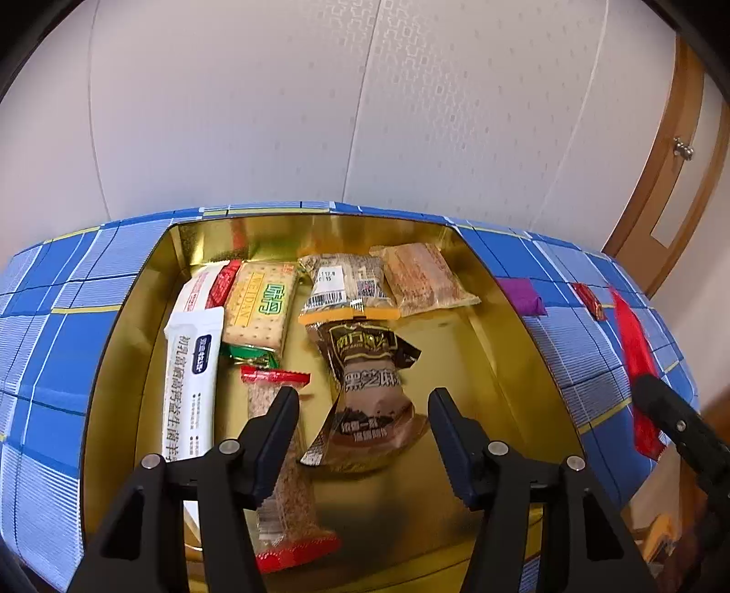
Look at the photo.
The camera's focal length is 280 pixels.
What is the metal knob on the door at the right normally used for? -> It is normally used for opening and closing the door.
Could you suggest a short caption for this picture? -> Packaged snacks in a golden tray
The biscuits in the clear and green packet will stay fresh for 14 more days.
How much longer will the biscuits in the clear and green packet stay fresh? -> They will stay fresh for 14 more days.
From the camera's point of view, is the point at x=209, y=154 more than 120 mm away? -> Yes
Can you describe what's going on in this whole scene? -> A shiny gold tray holding several wrapped snacks sits on a blue checked cloth, with black gripper fingers reaching in from the bottom. A few more small wrapped items lie or appear to the right of the tray. Behind it are a pale patterned surface and, to the right, a wooden-framed door.
